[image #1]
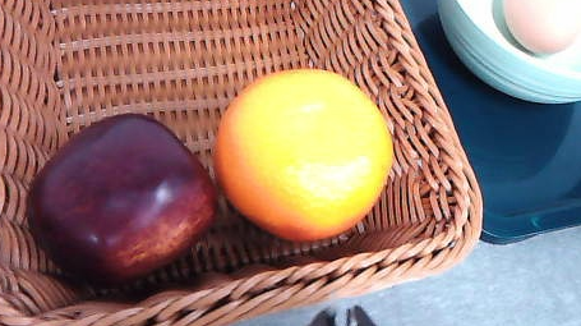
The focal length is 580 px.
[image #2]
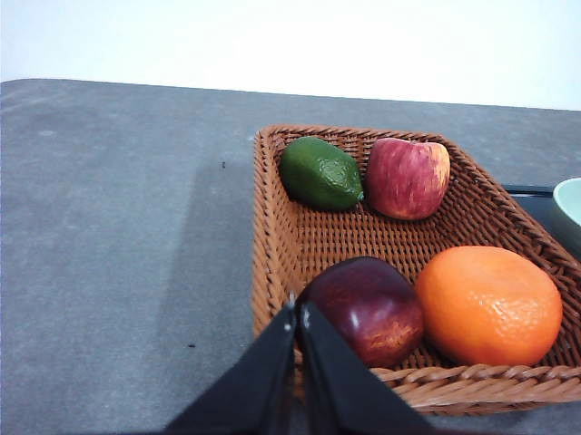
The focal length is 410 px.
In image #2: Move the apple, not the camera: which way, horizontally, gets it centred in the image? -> left
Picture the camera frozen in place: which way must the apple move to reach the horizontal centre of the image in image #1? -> right
